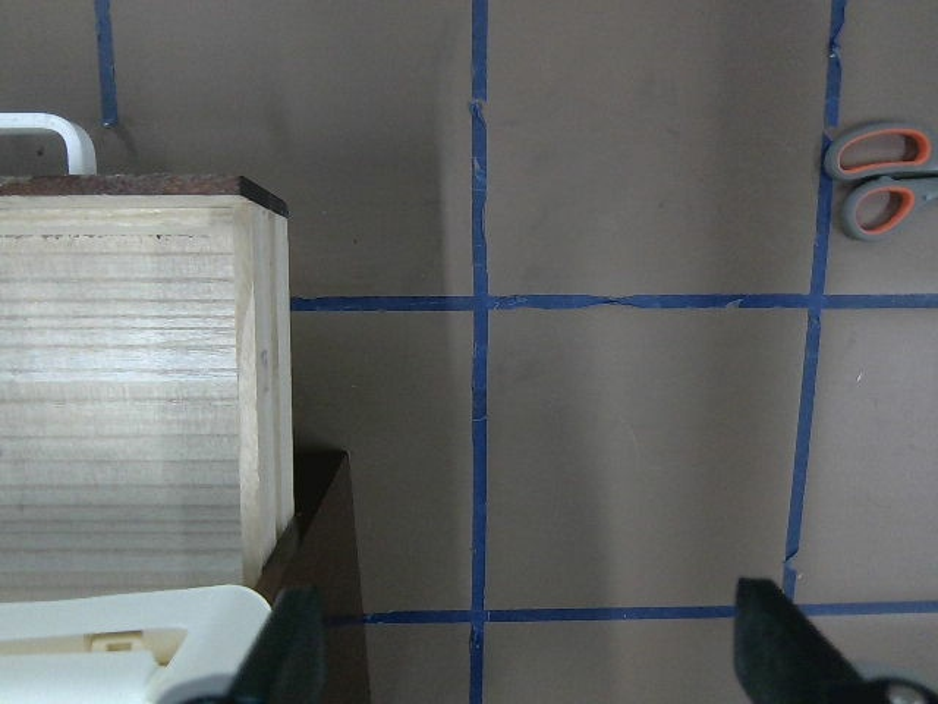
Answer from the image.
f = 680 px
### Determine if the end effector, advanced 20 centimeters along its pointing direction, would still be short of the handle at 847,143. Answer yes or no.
yes

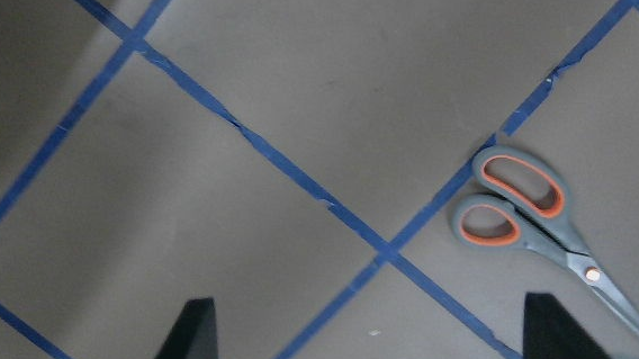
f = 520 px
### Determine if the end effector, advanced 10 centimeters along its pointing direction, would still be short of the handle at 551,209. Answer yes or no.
yes

